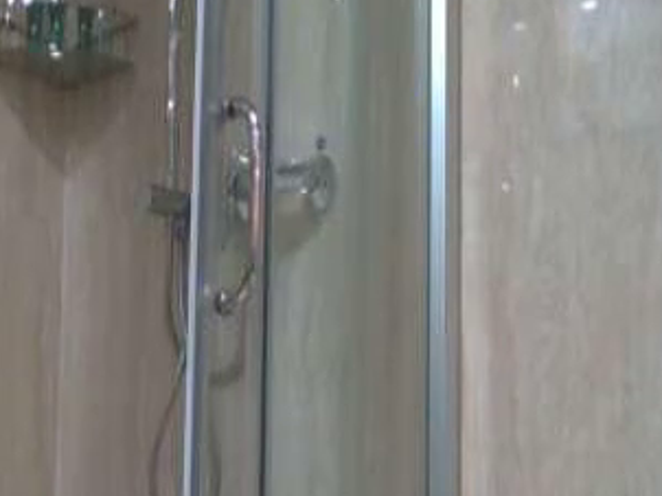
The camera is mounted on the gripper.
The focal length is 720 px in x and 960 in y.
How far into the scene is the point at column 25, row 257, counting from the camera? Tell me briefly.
Approximately 141.0 centimeters.
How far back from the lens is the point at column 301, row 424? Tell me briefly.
114.2 centimeters from the camera.
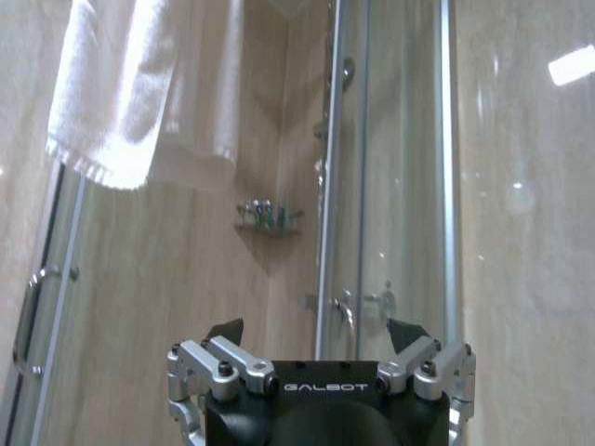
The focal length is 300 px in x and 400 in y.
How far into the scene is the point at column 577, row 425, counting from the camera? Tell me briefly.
Approximately 59.6 centimeters.
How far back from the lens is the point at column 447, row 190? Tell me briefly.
77.5 centimeters from the camera.
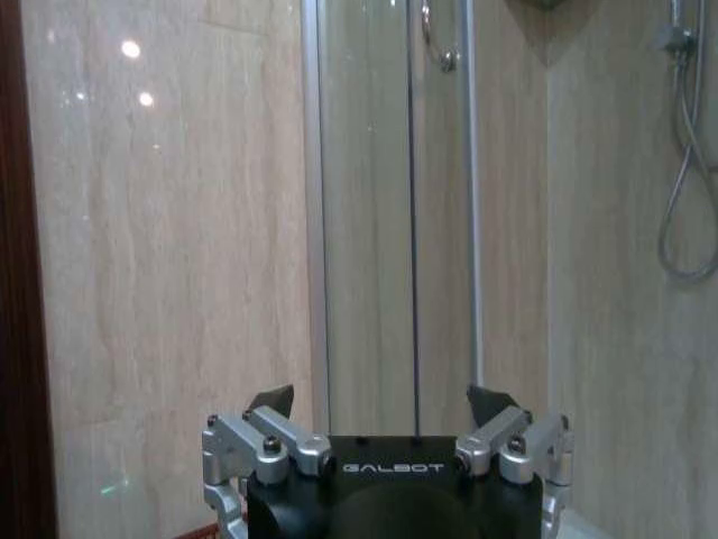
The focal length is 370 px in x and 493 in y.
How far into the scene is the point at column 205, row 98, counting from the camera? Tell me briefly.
Approximately 76.9 centimeters.
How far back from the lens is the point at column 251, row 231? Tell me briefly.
81.8 centimeters from the camera.
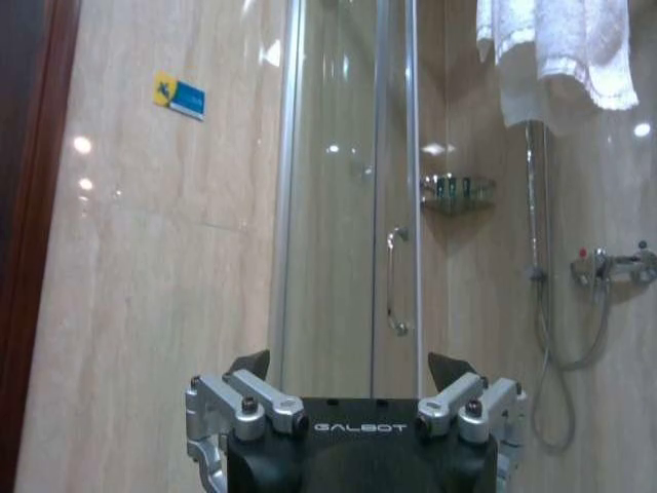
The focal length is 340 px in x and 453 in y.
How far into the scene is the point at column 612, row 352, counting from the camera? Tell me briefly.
Approximately 103.1 centimeters.
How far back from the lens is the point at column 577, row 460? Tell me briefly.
105.6 centimeters from the camera.
